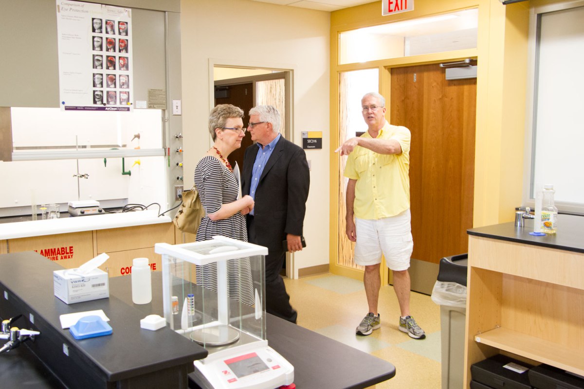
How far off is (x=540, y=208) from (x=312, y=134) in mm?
3059

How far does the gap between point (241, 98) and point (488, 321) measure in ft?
13.0

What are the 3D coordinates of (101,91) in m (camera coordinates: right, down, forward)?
(-1.39, -0.75, 4.07)

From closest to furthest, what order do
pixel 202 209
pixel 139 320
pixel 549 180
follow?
pixel 139 320, pixel 202 209, pixel 549 180

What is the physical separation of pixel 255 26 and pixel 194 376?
13.2 feet

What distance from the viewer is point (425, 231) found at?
4887 mm

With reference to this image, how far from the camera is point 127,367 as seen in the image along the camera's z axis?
1312mm

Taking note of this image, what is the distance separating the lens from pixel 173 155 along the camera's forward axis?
4434 mm

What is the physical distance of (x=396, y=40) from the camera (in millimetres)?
4957

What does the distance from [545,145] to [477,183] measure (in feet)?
1.89

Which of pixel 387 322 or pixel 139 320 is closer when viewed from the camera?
pixel 139 320

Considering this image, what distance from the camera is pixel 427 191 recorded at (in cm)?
483

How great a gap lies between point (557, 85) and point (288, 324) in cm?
311

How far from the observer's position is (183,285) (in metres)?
1.69

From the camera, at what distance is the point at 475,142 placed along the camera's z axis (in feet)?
14.2

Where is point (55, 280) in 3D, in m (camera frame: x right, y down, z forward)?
(-0.79, 0.29, 1.87)

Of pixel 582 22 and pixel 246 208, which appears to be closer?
pixel 246 208

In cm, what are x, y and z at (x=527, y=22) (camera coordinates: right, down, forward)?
(178, -131, 420)

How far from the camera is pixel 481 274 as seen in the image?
2.75 metres

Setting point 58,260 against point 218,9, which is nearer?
point 58,260

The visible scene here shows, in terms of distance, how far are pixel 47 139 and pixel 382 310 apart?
292 cm

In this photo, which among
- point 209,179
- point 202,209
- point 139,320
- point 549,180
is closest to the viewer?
point 139,320

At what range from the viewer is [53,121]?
420cm
